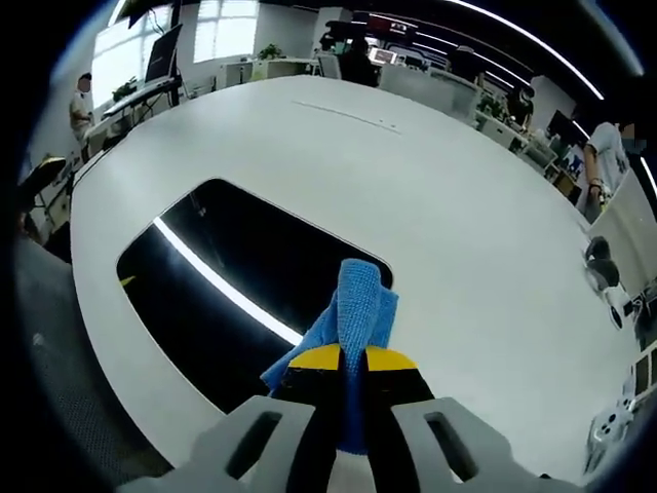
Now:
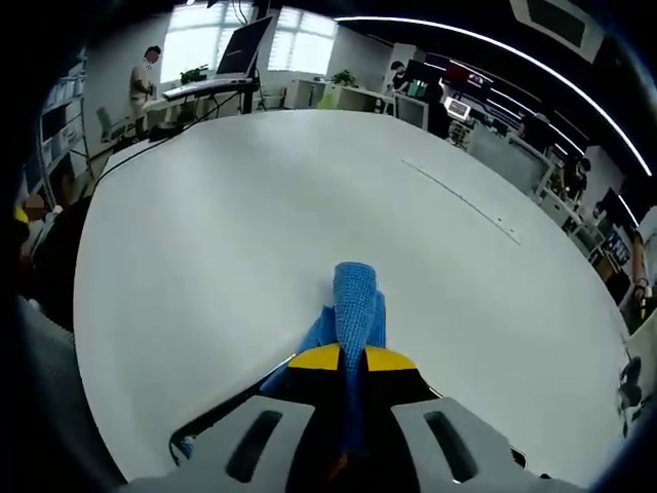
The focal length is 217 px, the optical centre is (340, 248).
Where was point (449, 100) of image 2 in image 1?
[374, 50]
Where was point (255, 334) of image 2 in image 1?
[170, 198]
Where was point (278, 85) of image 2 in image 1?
[207, 75]
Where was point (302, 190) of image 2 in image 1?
[206, 137]
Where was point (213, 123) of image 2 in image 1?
[148, 123]
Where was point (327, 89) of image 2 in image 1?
[255, 67]
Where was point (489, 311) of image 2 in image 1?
[335, 164]
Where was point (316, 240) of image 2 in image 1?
[209, 155]
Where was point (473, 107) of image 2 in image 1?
[408, 55]
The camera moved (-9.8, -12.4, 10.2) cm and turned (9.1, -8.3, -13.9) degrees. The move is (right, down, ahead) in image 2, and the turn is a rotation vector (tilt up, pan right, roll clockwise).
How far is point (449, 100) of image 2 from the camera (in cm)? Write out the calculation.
In image 1: (374, 50)
Lens distortion: too large to triangulate
Depth ≈ 198.6 cm
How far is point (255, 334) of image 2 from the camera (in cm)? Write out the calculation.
In image 1: (170, 198)
Lens distortion: too large to triangulate
Depth ≈ 12.5 cm
